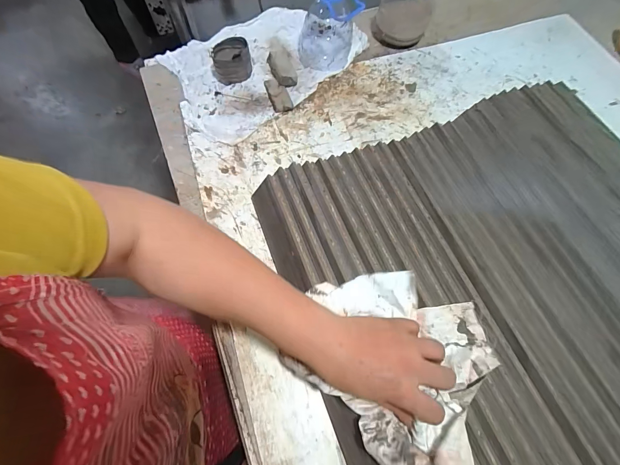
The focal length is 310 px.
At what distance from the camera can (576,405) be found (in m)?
0.327

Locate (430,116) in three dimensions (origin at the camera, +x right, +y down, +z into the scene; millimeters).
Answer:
(211, -202, 545)

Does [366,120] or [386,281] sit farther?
[366,120]

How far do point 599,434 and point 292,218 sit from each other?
39.8 cm

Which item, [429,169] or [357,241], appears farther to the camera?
[429,169]

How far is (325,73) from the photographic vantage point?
1.901ft

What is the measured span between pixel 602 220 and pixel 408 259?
28.2 centimetres

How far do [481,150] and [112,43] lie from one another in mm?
2227

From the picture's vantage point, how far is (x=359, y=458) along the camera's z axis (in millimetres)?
317

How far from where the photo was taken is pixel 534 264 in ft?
1.289

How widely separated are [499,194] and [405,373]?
11.85 inches

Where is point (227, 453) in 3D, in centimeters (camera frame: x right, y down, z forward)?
(-10.9, 28.9, 40.9)

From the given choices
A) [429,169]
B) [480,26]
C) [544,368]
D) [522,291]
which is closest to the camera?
[544,368]

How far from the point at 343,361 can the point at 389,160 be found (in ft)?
0.950

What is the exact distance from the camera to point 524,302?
37.3 centimetres

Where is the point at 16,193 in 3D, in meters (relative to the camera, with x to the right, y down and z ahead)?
(-0.166, -0.022, 0.176)

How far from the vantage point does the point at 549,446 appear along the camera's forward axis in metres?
0.311

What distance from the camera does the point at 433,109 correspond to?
0.551m

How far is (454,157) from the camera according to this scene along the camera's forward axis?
0.458m

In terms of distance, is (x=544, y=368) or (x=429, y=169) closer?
(x=544, y=368)

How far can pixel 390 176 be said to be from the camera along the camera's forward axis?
0.438m

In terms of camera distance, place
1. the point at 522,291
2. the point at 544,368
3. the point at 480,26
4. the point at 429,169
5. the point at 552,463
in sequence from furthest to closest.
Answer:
the point at 480,26, the point at 429,169, the point at 522,291, the point at 544,368, the point at 552,463

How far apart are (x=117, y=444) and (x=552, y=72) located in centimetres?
83.4
